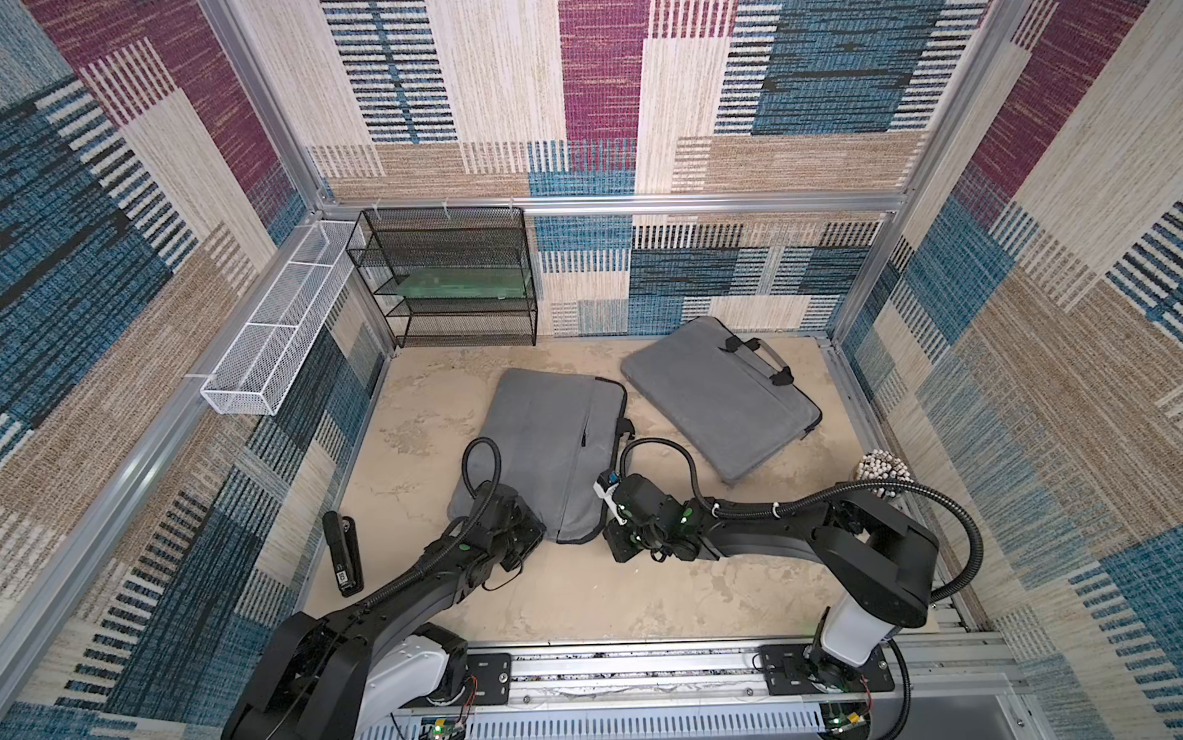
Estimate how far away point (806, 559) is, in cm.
52.6
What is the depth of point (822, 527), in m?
0.496
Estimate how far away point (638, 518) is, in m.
0.707
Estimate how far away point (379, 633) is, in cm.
46.5
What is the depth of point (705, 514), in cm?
64.3
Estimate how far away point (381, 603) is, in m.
0.502
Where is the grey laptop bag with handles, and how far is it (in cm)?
(737, 411), 103.6 cm
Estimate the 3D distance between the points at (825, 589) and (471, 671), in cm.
62.4
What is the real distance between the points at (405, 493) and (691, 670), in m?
0.633
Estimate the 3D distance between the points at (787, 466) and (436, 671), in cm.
75.4
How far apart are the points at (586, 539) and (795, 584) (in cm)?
38.6
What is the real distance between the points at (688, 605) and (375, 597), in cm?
53.2
